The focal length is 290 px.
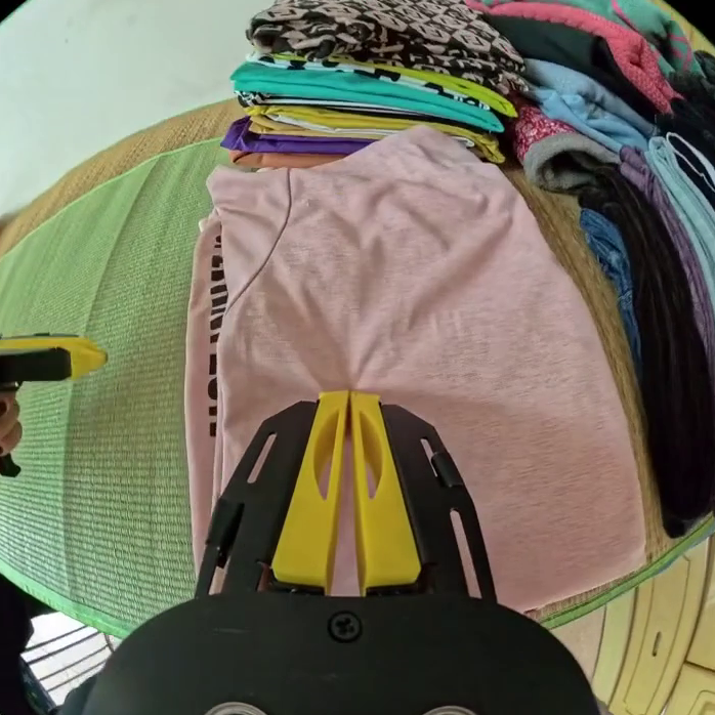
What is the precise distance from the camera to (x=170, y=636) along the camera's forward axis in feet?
0.096

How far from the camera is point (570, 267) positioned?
248 millimetres

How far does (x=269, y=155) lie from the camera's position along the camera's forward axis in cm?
27.9

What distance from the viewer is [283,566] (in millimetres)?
53

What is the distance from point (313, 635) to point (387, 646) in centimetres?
1.4

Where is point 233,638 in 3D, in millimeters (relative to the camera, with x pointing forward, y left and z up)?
(32, 23, -49)

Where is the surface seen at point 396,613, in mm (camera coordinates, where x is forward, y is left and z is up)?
(39, -8, -47)

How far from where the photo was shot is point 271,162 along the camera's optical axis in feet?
0.926

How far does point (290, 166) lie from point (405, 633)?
36.7 centimetres

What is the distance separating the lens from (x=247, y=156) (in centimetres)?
27.9

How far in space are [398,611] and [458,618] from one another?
0.012 m

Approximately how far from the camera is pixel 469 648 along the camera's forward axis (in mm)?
32

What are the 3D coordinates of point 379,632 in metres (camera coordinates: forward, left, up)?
(0.036, -0.005, -0.049)

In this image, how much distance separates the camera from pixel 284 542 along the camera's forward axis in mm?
59

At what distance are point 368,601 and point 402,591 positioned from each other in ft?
0.047

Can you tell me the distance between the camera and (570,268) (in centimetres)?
24.7
